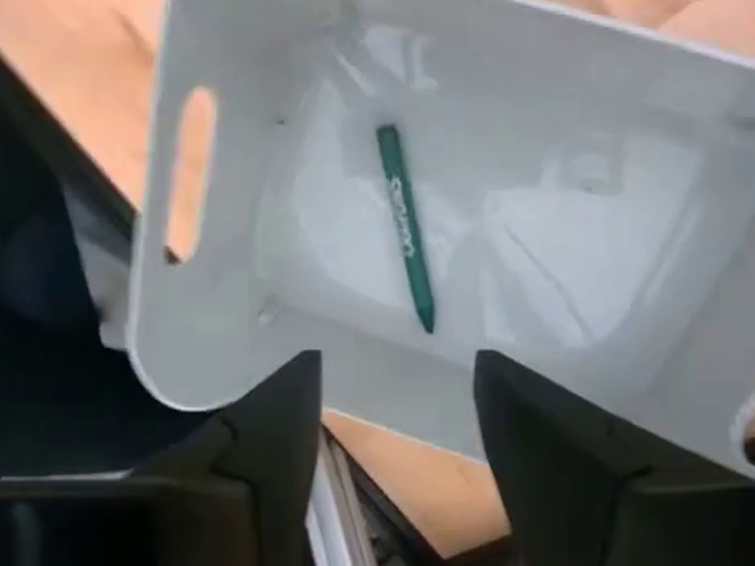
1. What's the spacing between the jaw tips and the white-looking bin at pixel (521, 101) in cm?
12.2 centimeters
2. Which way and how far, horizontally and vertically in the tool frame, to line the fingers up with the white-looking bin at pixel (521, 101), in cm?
4.8 centimeters right, 5.1 centimeters up
